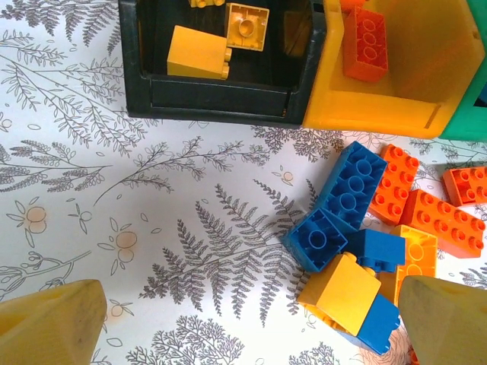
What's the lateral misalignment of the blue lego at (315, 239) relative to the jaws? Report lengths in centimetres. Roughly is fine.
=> right 5 centimetres
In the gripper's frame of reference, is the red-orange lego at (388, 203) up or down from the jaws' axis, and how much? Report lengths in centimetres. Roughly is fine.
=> down 5 centimetres
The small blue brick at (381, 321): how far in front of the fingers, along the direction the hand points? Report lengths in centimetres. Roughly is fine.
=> approximately 6 centimetres
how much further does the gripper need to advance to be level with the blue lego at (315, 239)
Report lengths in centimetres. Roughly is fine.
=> approximately 10 centimetres
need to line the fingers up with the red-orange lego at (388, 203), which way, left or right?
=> right
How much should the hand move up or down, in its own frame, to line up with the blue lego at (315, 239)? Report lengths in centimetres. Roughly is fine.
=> down 5 centimetres
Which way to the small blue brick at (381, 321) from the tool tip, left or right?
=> right
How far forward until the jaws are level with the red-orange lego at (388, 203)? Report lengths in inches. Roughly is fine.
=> approximately 5 inches
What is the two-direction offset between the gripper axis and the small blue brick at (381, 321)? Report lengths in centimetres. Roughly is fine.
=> right 8 centimetres, then down 9 centimetres
